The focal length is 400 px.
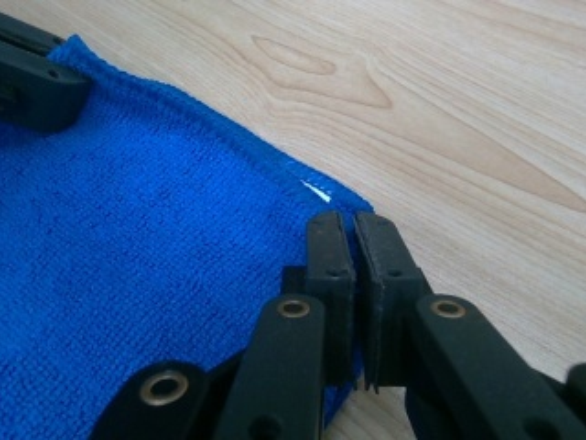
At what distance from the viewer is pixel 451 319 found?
0.063 metres

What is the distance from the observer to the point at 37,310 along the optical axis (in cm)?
9.3

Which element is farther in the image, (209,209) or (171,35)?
(171,35)

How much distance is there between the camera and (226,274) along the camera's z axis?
0.093m

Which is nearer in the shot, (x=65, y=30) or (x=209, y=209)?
(x=209, y=209)

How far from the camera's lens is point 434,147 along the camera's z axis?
0.128 m

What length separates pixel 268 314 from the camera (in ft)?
0.220

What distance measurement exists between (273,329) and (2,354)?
0.216ft

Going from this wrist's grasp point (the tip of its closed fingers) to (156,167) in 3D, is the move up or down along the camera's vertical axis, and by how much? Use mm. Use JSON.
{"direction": "up", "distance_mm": 21}

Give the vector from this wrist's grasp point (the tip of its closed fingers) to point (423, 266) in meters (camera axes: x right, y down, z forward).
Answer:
(0.023, 0.007, 0.001)

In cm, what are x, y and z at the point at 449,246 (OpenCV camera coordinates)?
(4.6, 0.8, 11.4)

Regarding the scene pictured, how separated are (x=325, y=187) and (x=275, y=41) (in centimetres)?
8.1

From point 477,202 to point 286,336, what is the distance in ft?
0.276

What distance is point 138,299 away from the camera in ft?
0.303

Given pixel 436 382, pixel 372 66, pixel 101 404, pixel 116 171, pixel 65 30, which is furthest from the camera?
pixel 65 30

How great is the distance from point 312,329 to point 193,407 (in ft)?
0.068

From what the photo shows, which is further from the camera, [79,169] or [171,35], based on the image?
[171,35]

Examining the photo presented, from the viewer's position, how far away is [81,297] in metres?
0.093

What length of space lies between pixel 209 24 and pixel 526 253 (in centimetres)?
14.2

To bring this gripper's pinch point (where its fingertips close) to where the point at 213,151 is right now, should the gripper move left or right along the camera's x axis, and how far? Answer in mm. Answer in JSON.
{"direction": "left", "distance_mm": 36}

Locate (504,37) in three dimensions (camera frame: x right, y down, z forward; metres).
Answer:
(0.080, -0.069, 0.145)

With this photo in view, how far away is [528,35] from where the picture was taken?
144mm

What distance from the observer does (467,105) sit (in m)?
0.134

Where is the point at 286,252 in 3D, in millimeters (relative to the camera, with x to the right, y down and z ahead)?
(-1, 8, 95)

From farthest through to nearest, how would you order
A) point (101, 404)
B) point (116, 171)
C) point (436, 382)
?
point (116, 171) > point (101, 404) > point (436, 382)

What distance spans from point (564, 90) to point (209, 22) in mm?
135

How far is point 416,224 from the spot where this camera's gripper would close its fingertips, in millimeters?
24
